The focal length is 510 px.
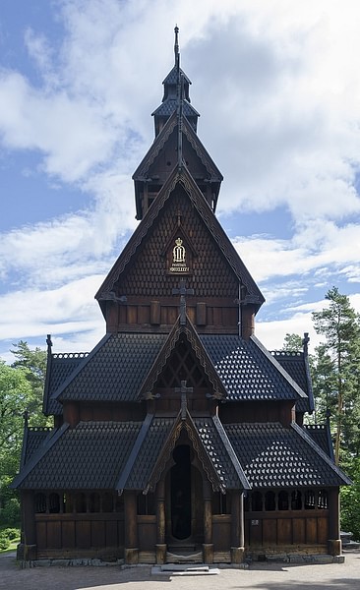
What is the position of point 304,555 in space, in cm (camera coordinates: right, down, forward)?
(409, 856, 1694)

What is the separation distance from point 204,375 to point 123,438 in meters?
3.55

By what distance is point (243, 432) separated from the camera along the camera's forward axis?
1822cm

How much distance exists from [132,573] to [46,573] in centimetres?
273

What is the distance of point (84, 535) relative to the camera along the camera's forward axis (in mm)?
16953

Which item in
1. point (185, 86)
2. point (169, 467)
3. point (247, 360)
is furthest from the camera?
point (185, 86)

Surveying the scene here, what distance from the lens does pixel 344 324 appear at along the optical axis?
129 ft

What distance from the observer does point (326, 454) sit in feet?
60.2

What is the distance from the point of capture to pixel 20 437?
1631 inches

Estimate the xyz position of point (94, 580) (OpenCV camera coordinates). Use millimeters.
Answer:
(-2340, 7859, 14164)

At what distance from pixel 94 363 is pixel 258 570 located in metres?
8.62

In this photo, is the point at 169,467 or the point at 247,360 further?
the point at 247,360

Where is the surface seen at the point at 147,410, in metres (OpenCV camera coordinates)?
(-1.13, 3.98, 17.72)

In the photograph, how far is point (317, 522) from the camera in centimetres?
1728

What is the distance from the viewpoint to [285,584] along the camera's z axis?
13.5 meters

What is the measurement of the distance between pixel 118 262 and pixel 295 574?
39.6 ft

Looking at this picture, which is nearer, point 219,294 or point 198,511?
point 198,511

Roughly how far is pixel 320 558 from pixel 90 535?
24.8 feet

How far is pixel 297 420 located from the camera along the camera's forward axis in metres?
20.7

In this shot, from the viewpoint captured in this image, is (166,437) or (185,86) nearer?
(166,437)

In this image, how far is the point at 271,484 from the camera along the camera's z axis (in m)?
16.6

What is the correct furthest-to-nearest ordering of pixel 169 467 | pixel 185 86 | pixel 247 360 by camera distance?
pixel 185 86, pixel 247 360, pixel 169 467

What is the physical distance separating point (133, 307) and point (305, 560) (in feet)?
34.7
